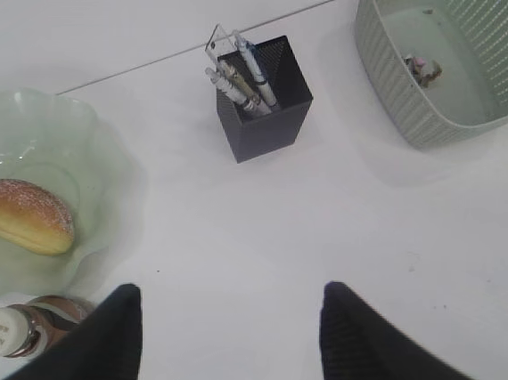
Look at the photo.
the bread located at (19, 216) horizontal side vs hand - left
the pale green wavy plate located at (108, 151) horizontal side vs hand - left
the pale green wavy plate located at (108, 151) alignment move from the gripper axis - 12.6 cm left, 4.6 cm down
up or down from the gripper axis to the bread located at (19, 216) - down
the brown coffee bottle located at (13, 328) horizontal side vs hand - left
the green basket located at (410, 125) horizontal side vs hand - right
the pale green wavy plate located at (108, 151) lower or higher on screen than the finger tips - higher
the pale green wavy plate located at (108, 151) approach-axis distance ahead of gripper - 34.7 cm
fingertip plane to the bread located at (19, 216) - 28.2 cm
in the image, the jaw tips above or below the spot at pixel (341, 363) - above
